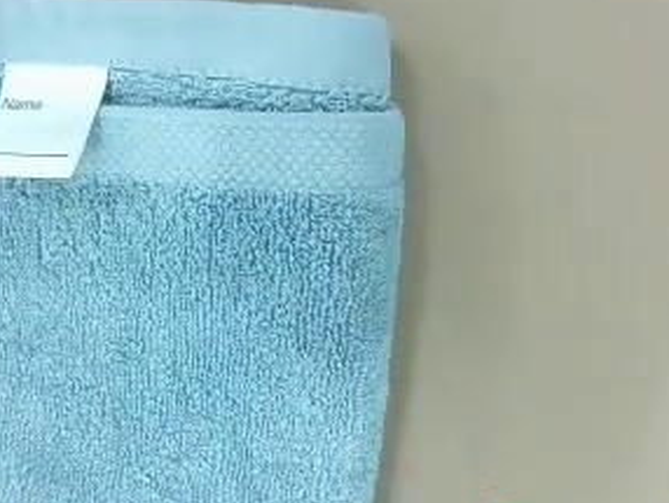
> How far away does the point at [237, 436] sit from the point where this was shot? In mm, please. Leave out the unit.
213
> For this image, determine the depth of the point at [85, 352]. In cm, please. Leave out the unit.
21.2
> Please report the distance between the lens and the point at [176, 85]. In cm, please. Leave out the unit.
20.0
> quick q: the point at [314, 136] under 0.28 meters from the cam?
Yes.
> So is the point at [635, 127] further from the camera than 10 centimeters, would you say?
Yes.
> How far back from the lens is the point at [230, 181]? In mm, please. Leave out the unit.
201
